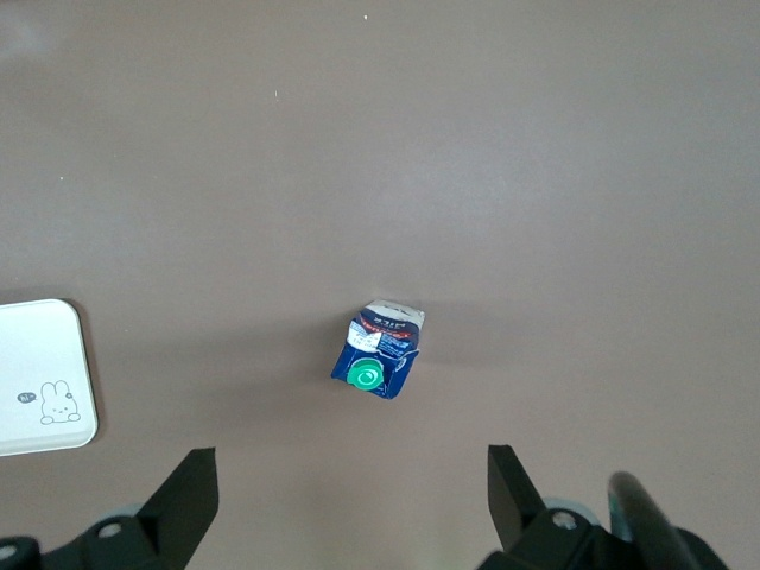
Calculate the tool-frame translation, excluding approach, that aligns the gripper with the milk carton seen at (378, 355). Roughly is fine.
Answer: 0.01 meters to the right and 0.04 meters down
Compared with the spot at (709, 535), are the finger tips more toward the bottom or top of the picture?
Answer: top
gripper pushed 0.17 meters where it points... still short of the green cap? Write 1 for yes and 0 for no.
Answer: 1
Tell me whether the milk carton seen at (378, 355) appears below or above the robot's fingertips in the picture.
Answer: above
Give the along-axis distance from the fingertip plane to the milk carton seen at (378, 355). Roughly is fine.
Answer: 0.28 meters
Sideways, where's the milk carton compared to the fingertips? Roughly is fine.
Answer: 0.01 meters to the right
